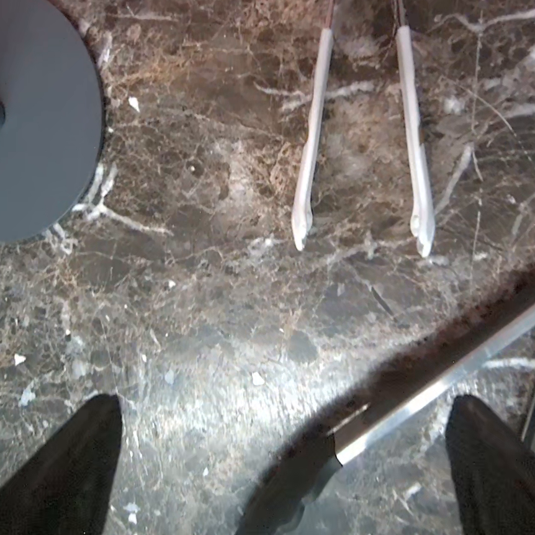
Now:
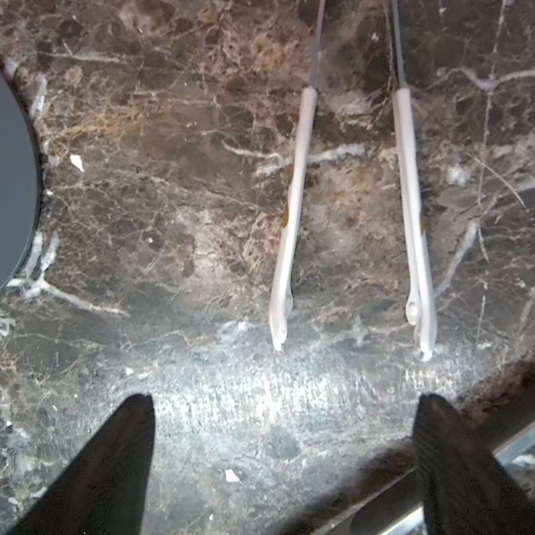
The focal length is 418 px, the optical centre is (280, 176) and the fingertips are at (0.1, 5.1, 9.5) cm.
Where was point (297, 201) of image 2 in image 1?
[315, 126]
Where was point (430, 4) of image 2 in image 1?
out of view
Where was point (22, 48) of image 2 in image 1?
[93, 11]
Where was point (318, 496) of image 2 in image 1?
[334, 397]
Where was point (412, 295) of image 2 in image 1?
[414, 208]
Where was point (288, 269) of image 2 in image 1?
[307, 186]
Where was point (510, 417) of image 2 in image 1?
[503, 314]
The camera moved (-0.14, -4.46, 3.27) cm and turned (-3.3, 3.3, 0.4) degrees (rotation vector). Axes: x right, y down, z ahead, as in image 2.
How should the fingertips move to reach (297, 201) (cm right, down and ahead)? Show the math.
In image 1: (315, 126)
Lens distortion: small
Without the rotation = (315, 126) rotated by (3.3, -3.3, -0.4) degrees = (291, 101)
Parallax in y = 101 - 201 = -100 px
Pixels from centre = 101 - 176 = -75 px
Depth = (focal length * move down - pixels from centre * move ahead) / parallax = (418 * (-4.46) - (-75) * 3.27) / (-100) = (-1864.28 - (-245.25)) / (-100) = -1619.03 / (-100) = 16.2 cm
Right of the camera = (x - centre x) * depth / focal length = (297 - 280) * 16.2 / 418 = 0.7 cm
Down from the camera = (y - centre y) * depth / focal length = (201 - 176) * 16.2 / 418 = 1.0 cm
Offset = (right, down, depth) - fingertips = (0.7, 1.0, 16.2) - (0.1, 5.1, 9.5) = (0.6, -4.1, 6.7) cm
Between the fingers? no
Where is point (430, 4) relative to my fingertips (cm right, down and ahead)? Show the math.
In image 1: out of view, so can't triangulate
Depth: about 16.9 cm
Right of the camera: about 6.1 cm
Down from the camera: about -6.5 cm
Offset = (right, down, depth) - fingertips = (6.1, -6.5, 16.9) - (0.1, 5.1, 9.5) = (6.0, -11.6, 7.4) cm
Between the fingers? no
